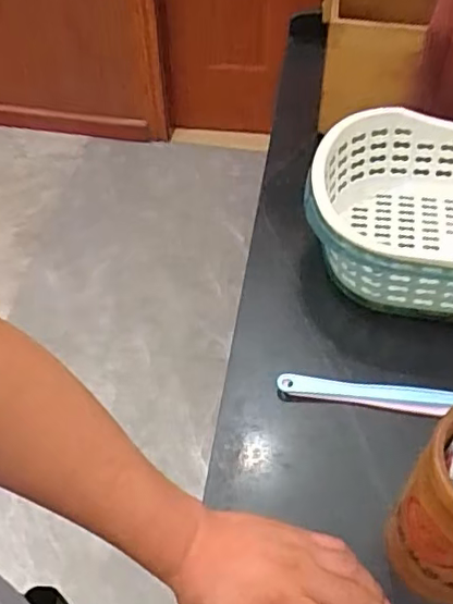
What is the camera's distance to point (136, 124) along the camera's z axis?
2.394 meters

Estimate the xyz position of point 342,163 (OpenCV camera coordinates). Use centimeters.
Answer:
(13.3, -15.4, 73.5)

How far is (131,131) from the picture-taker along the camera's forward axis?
2407mm

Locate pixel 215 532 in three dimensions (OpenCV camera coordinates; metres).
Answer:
(-0.009, 0.174, 0.459)

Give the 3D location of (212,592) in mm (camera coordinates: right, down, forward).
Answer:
(-10, 205, 426)

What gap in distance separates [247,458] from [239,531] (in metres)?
0.095

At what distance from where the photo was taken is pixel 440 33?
2.487ft

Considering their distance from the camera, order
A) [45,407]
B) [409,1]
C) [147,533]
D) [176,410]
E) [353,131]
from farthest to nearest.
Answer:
[176,410] → [409,1] → [353,131] → [147,533] → [45,407]

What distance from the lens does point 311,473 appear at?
1.792 feet

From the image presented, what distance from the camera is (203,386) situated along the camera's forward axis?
5.322 feet

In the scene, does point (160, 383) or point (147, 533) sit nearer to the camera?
point (147, 533)

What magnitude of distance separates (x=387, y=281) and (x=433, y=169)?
22.3cm

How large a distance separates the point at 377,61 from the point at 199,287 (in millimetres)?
1139

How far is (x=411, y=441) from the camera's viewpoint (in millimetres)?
557

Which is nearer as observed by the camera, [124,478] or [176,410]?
[124,478]

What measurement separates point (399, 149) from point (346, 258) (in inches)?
8.21

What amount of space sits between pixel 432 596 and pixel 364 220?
44.1 cm

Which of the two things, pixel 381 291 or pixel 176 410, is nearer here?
pixel 381 291

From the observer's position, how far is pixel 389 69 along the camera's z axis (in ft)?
2.734

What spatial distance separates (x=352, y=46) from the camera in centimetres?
78.0

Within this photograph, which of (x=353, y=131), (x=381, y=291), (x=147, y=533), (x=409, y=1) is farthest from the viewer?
(x=409, y=1)

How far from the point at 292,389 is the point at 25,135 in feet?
6.509

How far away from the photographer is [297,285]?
687 millimetres
